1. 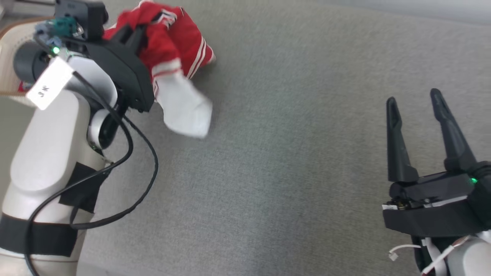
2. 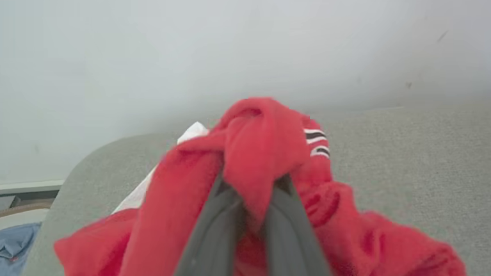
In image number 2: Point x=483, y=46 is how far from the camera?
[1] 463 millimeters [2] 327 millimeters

1

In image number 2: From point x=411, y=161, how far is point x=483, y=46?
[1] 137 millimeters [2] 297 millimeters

2

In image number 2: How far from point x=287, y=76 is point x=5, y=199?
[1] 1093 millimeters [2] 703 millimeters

2

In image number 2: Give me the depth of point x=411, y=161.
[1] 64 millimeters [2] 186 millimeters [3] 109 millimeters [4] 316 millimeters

4

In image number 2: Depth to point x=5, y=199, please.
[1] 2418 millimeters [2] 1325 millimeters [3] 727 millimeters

3

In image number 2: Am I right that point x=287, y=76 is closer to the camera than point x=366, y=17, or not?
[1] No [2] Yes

1

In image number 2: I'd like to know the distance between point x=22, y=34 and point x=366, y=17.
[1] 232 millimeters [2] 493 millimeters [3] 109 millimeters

2

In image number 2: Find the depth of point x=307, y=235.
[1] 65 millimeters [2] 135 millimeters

1

